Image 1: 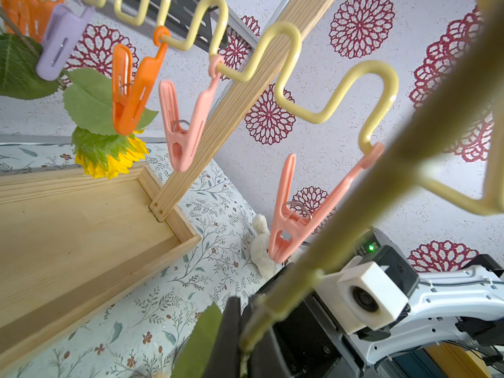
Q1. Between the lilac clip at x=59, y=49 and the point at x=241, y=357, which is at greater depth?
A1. lilac clip at x=59, y=49

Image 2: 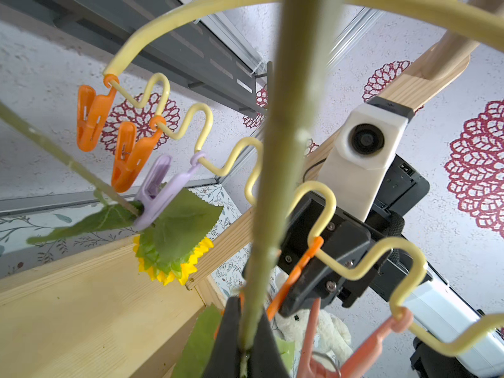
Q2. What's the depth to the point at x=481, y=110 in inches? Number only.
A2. 22.0

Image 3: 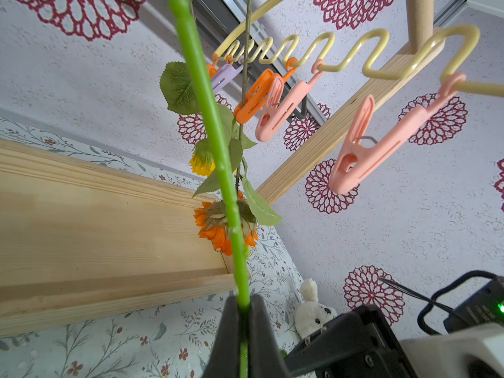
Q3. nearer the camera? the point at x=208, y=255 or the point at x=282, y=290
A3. point at x=208, y=255

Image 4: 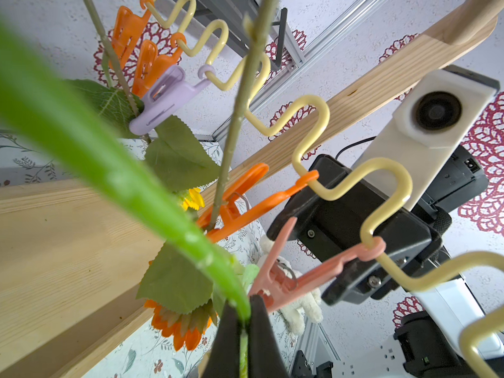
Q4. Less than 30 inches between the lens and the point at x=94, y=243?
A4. yes

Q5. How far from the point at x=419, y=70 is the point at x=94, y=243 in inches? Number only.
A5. 20.6

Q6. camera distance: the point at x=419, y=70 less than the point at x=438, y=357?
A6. yes

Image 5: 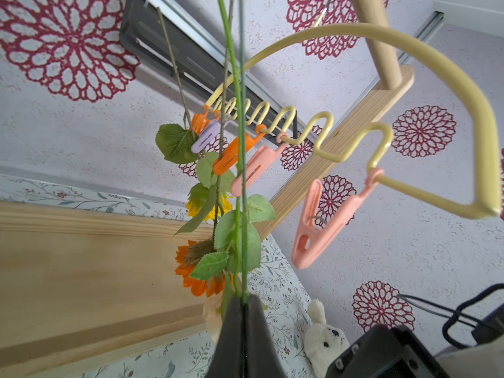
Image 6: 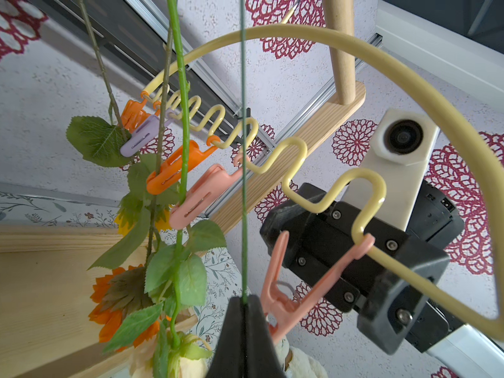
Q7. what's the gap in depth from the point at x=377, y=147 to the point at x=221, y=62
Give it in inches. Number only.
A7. 13.8

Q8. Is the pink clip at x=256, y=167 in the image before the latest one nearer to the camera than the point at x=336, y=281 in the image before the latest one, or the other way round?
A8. pink clip at x=256, y=167 in the image before the latest one

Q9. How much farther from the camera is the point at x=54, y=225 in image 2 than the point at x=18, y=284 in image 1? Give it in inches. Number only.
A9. 3.1

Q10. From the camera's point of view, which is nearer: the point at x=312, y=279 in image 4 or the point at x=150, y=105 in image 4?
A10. point at x=312, y=279 in image 4

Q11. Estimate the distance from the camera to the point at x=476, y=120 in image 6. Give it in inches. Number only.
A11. 25.0

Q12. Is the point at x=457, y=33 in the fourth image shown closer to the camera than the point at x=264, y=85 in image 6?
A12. yes

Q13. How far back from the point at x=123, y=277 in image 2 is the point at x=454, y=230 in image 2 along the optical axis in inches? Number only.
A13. 8.6

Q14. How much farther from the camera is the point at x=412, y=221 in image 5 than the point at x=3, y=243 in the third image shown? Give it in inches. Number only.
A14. 16.1

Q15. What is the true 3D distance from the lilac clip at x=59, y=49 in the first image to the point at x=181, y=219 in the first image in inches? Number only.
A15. 14.5

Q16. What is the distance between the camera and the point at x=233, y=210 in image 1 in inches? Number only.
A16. 29.4

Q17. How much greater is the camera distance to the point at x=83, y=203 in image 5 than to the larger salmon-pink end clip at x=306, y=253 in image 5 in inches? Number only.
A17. 12.5

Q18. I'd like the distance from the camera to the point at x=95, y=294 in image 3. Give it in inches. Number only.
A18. 10.2

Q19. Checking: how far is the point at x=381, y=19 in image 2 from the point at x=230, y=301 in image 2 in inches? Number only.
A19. 33.3

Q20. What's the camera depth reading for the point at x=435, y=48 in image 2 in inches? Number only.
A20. 8.5

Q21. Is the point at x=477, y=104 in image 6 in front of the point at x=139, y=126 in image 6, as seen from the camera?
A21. no

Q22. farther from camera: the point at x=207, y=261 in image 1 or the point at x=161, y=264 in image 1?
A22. point at x=207, y=261 in image 1

